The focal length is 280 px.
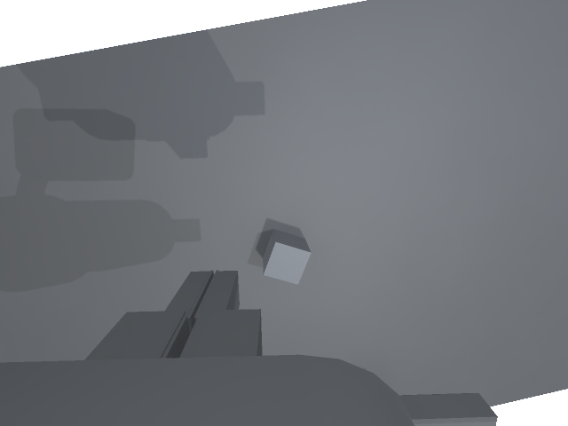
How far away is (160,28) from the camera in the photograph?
0.643ft

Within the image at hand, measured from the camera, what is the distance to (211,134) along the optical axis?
0.217 metres

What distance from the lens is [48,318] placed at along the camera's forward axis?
9.79 inches

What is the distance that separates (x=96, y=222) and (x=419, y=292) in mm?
304

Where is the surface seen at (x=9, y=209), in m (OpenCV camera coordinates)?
(-0.219, -0.002, 0.219)

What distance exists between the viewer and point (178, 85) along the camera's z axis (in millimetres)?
205

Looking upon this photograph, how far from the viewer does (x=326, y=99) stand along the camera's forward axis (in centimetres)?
21.7

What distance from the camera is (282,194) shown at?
0.773ft

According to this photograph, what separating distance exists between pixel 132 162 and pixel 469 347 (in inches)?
15.07

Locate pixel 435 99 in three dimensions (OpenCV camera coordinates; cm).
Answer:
(12.3, -9.2, 22.5)

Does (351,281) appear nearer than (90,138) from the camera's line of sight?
No

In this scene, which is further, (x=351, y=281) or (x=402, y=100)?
(x=351, y=281)

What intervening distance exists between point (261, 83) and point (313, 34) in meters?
0.052

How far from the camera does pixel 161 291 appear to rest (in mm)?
251

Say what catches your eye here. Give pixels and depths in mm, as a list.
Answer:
- block (286, 256): 219 mm

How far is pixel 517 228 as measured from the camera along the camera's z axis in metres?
0.266

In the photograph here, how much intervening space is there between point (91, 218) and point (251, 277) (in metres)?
0.142

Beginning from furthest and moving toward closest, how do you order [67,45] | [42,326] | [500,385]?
[500,385] → [42,326] → [67,45]
